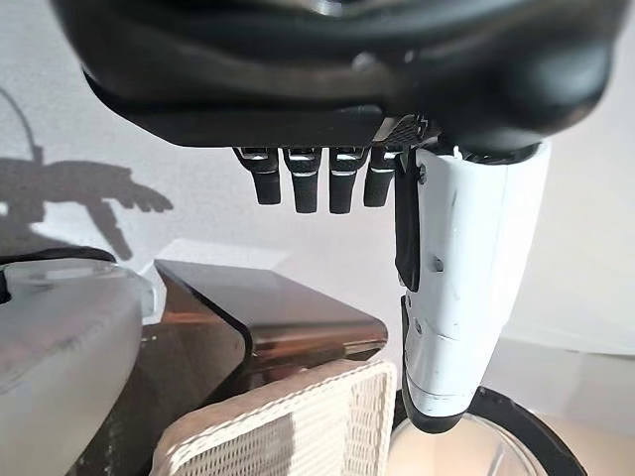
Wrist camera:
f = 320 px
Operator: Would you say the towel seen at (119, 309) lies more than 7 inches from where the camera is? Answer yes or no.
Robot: Not in this picture.
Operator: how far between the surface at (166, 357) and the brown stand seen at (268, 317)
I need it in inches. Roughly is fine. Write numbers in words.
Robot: Fourteen inches.
